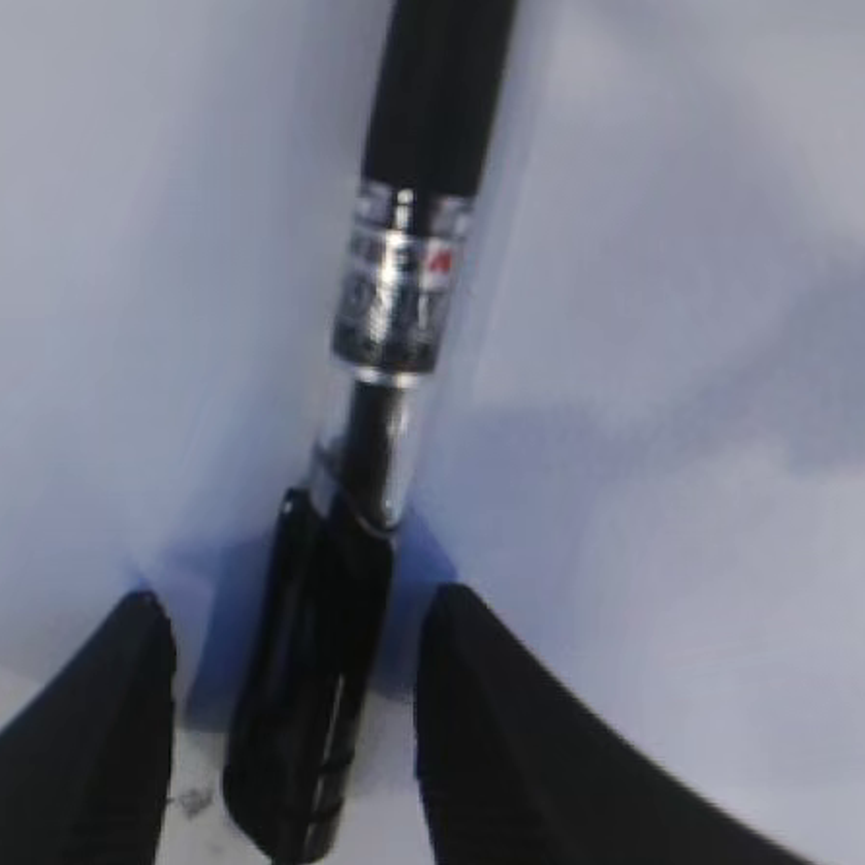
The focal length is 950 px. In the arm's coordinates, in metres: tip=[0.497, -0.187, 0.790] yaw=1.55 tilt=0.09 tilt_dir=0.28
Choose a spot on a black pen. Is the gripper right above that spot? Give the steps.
Black pen: at (419, 222)
Spot straight below the gripper: (287, 615)
Error right in the picture ≈ 0.013 m
Error up in the picture ≈ 0.053 m
Picture right, in the arm's axes = (cos(yaw), sin(yaw)) = (cos(1.55), sin(1.55)) = (0.021, 1.000)
Picture up, in the arm's axes = (-sin(yaw), cos(yaw)) = (-1.000, 0.021)
Move = error right · picture right + error up · picture up = 0.013 · (0.021, 1.000) + 0.053 · (-1.000, 0.021) = (-0.053, 0.014) m
New position = tip + move = (0.497, -0.187) + (-0.053, 0.014) = (0.444, -0.173) m
Distance to move = √((-0.053)² + 0.014²) = 0.055 m
Lined up (within 0.02 m)? 0.055 ≥ 0.02, so no
